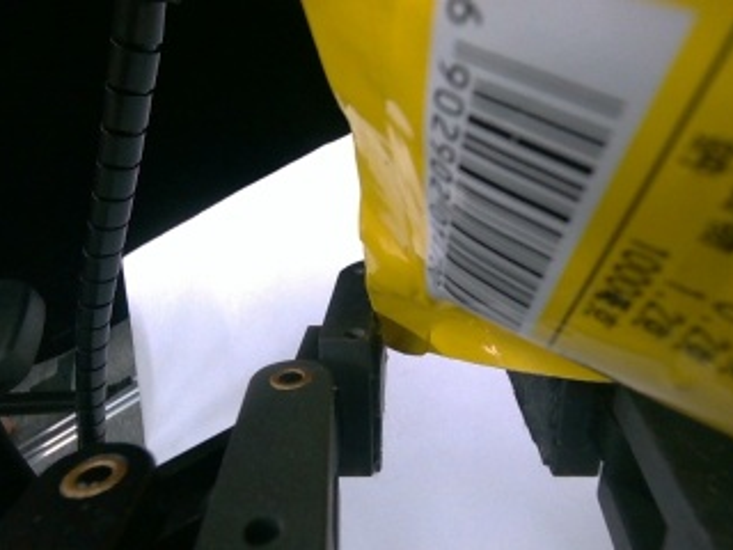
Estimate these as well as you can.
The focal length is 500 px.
- The surface at x=131, y=422 and the surface at x=150, y=305: which of them is farther from the lens?
- the surface at x=131, y=422
- The surface at x=150, y=305 is how far from the surface at x=140, y=262, in centimeters?
- about 5.4cm
- quick q: the surface at x=502, y=388 farther from cam than the surface at x=234, y=198?
- no
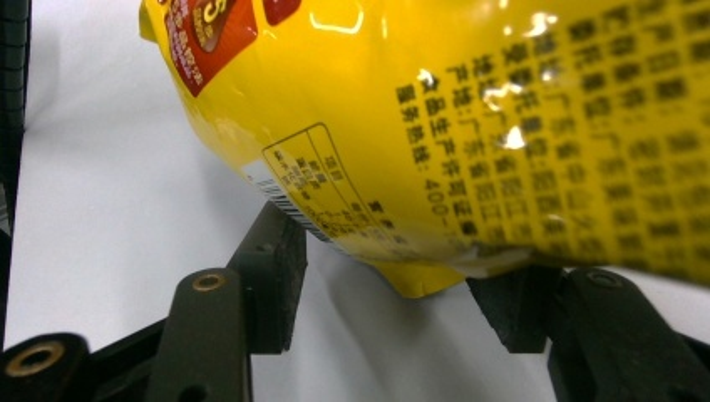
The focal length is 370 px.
- The surface at x=56, y=118 and the surface at x=330, y=297: which of them is farther from the lens?
- the surface at x=56, y=118
- The surface at x=141, y=230 is how far from the surface at x=79, y=235, in centimeters?
- about 2.7cm
- quick q: the surface at x=305, y=293 farther from cam than the surface at x=86, y=116?
- no
